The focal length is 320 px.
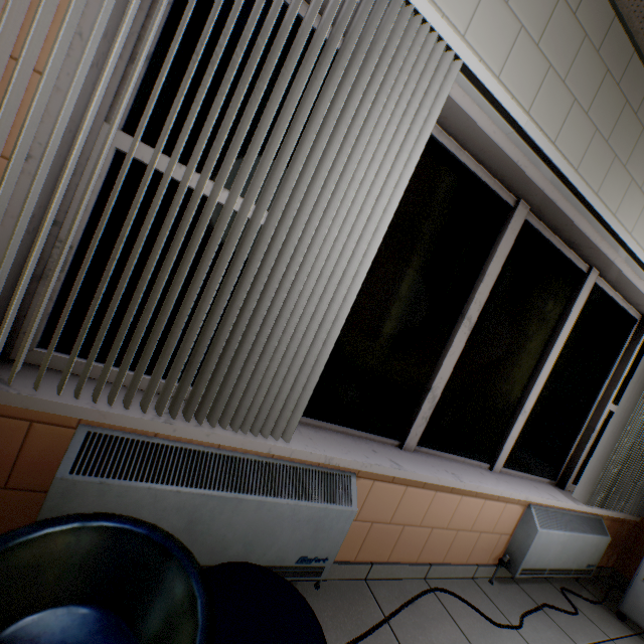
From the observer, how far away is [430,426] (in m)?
2.06

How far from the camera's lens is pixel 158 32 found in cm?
108

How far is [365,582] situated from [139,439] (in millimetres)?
1553

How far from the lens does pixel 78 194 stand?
106cm

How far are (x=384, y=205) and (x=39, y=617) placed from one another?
1360mm

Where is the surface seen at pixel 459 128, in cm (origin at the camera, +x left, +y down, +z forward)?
(-65, -92, 153)

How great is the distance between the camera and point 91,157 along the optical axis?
105 cm

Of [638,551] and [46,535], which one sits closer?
[46,535]

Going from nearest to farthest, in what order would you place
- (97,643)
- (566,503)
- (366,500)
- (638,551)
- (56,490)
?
(97,643) → (56,490) → (366,500) → (566,503) → (638,551)

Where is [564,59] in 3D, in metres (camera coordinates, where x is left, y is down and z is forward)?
(-1.19, -1.29, 1.58)

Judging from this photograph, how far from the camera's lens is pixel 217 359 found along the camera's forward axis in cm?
111

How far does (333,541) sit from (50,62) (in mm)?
1961

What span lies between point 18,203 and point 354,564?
2.17 meters

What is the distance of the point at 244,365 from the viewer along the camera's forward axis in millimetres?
1201

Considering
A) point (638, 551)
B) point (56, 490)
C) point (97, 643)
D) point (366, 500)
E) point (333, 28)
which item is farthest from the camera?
point (638, 551)

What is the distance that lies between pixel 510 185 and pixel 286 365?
160cm

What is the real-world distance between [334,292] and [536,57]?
1.50 meters

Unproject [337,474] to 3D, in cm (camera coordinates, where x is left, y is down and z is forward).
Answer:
(-8, 74, 157)

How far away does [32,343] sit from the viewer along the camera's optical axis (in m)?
1.10

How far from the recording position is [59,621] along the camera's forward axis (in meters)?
0.55

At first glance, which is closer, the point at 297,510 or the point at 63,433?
the point at 63,433

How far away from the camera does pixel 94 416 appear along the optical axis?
40.8 inches

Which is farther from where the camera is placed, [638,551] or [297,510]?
[638,551]
